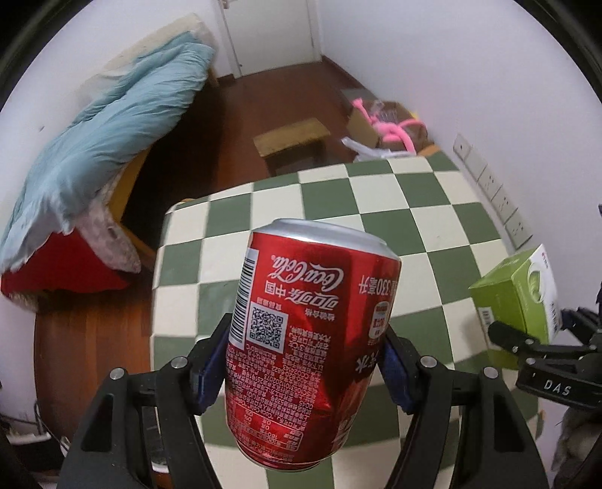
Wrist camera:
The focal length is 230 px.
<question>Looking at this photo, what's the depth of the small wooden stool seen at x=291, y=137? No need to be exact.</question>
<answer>77 centimeters.</answer>
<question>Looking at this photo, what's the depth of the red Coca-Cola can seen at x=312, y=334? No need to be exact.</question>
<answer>7 centimeters.</answer>
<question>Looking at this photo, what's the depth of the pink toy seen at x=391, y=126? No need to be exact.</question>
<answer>76 centimeters.</answer>
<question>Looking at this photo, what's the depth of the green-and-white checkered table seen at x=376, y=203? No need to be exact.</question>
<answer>32 centimeters.</answer>
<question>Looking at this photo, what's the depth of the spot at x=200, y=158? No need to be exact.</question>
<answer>112 centimeters.</answer>
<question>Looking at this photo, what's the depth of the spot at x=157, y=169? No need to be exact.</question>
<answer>116 centimeters.</answer>
